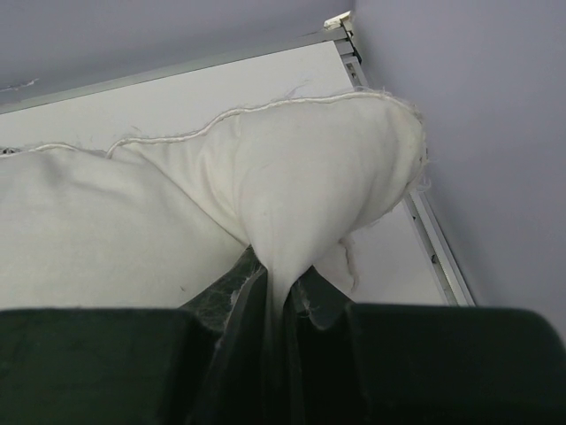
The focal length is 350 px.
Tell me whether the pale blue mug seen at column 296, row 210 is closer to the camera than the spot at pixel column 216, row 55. I don't see a pale blue mug.
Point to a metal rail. column 424, row 222
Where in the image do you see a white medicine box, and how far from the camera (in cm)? No white medicine box in view, so I can't say.
